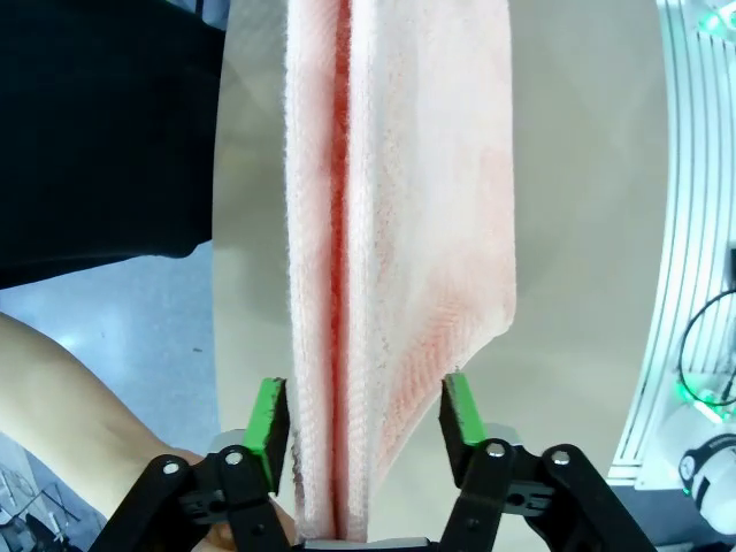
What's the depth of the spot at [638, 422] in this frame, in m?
0.595 m
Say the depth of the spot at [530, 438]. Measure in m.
0.502 m
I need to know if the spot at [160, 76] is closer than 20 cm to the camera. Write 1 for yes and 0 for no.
0
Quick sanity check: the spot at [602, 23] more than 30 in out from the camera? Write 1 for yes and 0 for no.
0
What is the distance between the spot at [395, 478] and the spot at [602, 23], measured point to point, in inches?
26.7 in
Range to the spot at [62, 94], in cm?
30.4 cm
